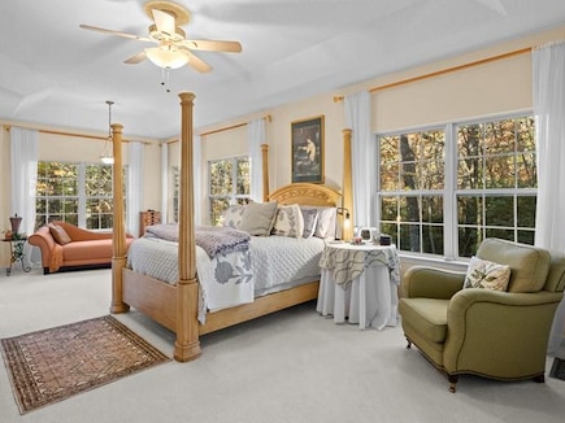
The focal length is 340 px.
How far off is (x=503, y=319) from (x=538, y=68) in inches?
84.9

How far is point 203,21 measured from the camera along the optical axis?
115 inches

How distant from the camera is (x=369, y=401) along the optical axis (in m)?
2.02

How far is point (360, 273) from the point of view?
3138 mm

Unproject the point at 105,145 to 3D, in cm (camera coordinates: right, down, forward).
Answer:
(-355, -134, 706)

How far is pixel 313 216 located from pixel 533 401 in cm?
266

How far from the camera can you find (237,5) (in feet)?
8.83

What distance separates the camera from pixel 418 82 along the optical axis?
11.7 feet

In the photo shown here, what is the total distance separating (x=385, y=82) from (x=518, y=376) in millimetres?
3125

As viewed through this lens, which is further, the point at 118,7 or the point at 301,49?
the point at 301,49

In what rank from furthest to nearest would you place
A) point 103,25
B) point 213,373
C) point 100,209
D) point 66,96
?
point 100,209 → point 66,96 → point 103,25 → point 213,373

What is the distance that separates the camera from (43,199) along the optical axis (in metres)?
6.66

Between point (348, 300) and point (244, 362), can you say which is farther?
point (348, 300)

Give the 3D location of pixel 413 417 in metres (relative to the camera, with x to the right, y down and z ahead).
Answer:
(0.73, 1.14, 1.86)

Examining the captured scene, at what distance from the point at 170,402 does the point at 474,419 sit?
1.74 m

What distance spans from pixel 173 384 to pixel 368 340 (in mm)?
1575

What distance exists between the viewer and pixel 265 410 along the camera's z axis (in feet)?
6.49

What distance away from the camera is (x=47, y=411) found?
6.68 ft

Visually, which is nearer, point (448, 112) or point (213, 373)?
point (213, 373)

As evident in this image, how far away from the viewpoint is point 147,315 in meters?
3.34

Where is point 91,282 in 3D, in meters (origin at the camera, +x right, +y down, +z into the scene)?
(-2.76, 1.02, 5.13)

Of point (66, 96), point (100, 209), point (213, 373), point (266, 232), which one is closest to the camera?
point (213, 373)

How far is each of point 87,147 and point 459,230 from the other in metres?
6.86
